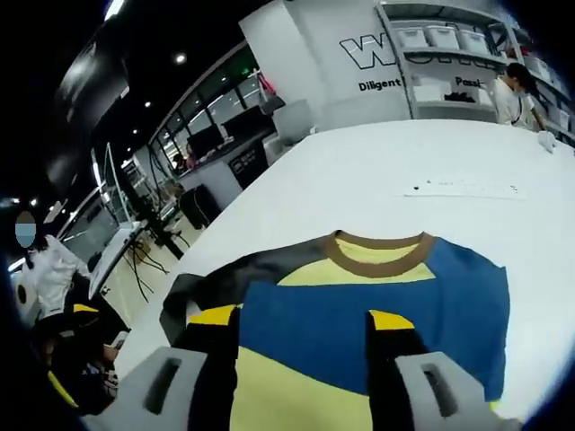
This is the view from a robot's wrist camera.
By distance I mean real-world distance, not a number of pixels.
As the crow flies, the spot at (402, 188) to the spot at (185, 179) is 2573 mm.
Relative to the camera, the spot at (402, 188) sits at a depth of 300 mm.
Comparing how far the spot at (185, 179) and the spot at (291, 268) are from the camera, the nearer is the spot at (291, 268).
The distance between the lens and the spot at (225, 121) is 2970 mm.
